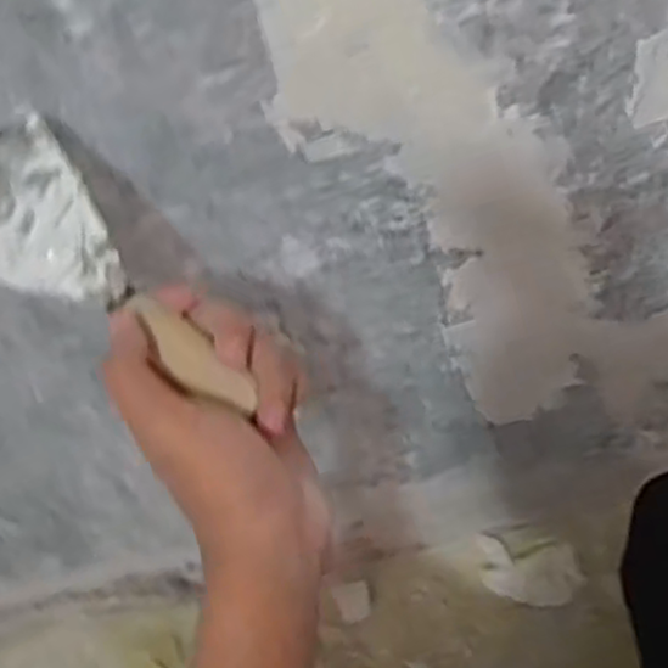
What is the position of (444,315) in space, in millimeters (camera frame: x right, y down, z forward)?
(80, -13, 632)

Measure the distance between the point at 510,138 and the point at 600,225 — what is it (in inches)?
4.60

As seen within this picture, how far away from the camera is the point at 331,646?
928mm

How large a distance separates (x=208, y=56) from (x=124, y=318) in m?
0.13

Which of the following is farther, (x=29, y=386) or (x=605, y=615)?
(x=605, y=615)

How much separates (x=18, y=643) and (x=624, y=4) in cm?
85.7

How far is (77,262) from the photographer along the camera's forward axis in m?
0.40

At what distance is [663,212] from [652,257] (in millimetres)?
55

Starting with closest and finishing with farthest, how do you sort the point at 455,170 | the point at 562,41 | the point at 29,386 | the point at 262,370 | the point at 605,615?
the point at 262,370 → the point at 562,41 → the point at 455,170 → the point at 29,386 → the point at 605,615

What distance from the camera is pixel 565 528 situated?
3.133ft

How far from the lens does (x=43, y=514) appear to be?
2.517ft

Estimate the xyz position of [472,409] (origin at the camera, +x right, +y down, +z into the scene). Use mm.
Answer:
(119, 64, 756)

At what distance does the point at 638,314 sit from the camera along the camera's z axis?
68.1cm

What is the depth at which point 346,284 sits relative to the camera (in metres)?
0.58

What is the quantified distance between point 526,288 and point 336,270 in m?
0.14

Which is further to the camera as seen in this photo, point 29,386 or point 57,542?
point 57,542

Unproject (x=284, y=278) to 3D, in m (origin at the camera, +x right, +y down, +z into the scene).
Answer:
(-0.031, -0.036, 0.566)

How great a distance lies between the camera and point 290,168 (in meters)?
0.49

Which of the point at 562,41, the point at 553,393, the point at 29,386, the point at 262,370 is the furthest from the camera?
the point at 553,393

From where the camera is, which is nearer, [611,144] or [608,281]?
[611,144]

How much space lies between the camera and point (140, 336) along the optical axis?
378mm

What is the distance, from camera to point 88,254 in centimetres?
39.9

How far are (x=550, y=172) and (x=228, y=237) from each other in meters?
0.20
